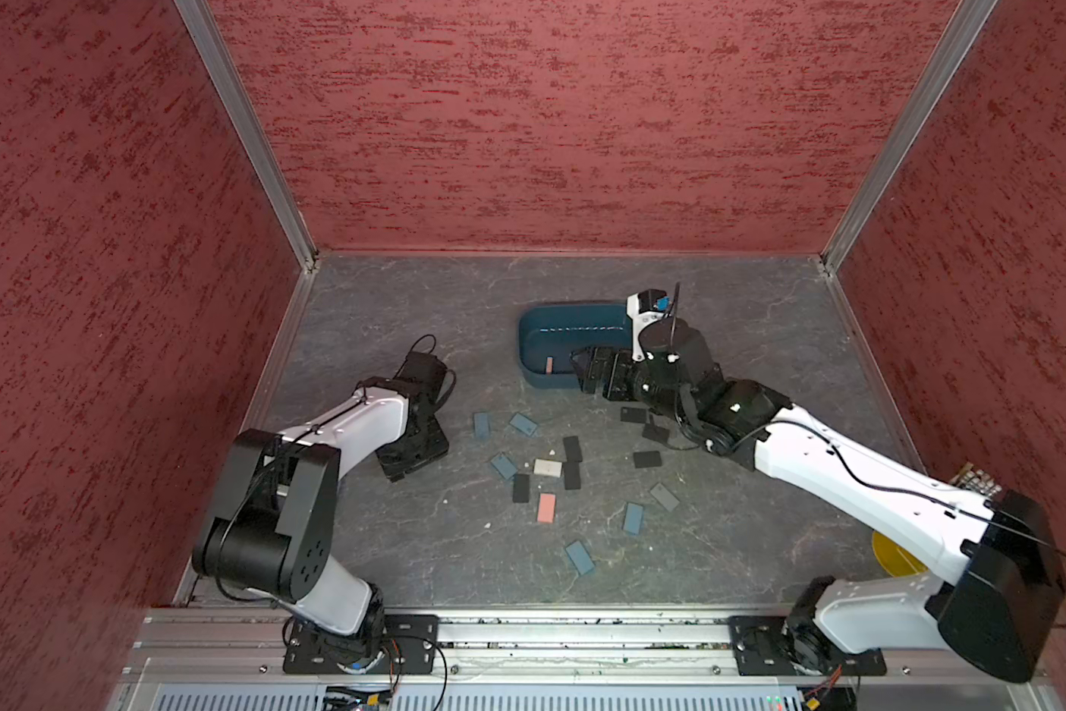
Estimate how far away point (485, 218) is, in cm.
118.6
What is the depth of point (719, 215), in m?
1.169
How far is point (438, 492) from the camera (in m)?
0.894
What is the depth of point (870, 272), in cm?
114.2
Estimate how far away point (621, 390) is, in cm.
69.9
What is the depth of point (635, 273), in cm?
121.2
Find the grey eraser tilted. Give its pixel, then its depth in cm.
(658, 492), 89.1 cm
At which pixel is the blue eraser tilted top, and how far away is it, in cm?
(522, 423), 96.9 cm
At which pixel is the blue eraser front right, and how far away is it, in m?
(634, 514), 0.866 m
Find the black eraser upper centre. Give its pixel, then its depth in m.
(571, 444), 0.948 m
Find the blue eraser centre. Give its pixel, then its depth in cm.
(504, 467), 91.7 cm
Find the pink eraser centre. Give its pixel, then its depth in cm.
(547, 501), 88.1 cm
